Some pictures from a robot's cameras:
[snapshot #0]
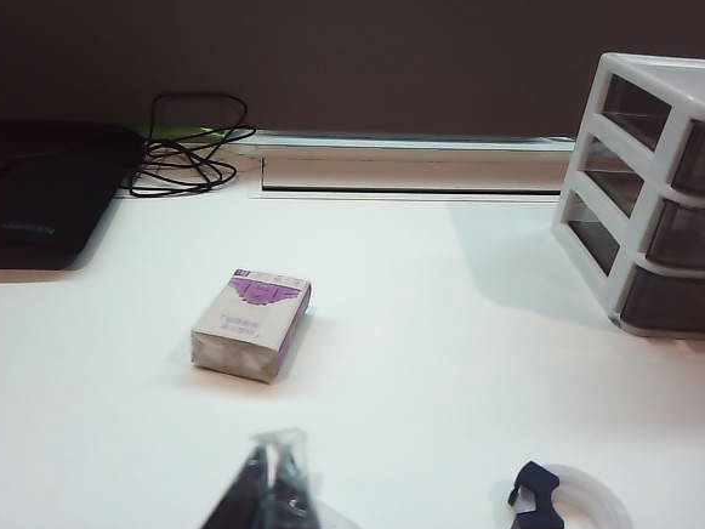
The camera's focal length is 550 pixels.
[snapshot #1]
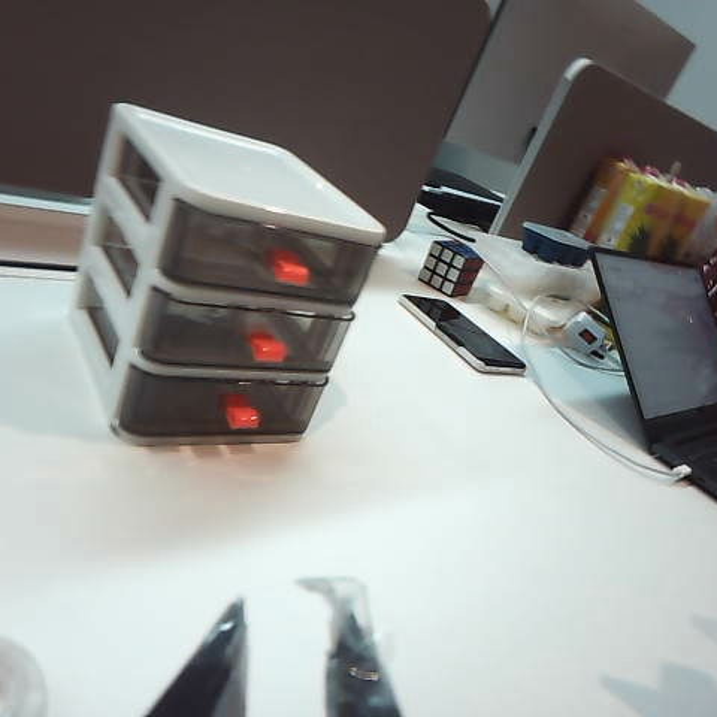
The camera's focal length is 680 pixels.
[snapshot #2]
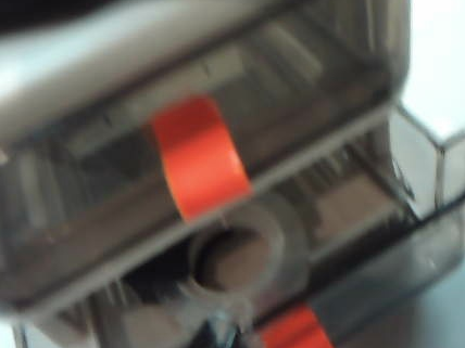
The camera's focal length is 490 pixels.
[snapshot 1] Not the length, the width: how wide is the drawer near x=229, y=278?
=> 3.9cm
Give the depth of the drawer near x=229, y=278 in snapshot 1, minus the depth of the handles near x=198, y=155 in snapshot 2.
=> 27.5cm
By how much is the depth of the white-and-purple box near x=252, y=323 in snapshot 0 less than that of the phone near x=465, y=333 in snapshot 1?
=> 45.2cm
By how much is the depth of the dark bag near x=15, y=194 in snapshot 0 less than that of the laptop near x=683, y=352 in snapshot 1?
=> 34.5cm
